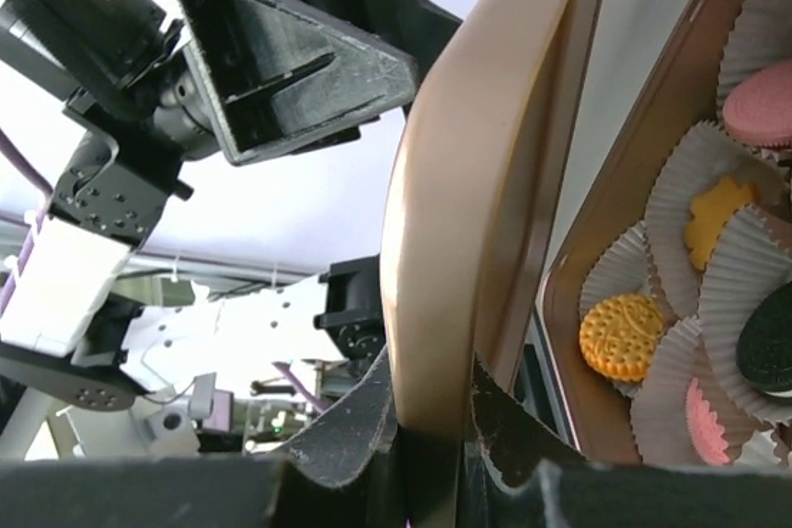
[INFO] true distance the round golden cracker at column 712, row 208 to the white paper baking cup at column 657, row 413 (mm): 91
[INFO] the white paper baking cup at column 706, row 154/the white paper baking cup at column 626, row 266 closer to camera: white paper baking cup at column 706, row 154
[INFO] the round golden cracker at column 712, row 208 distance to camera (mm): 236
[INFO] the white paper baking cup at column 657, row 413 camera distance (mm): 243
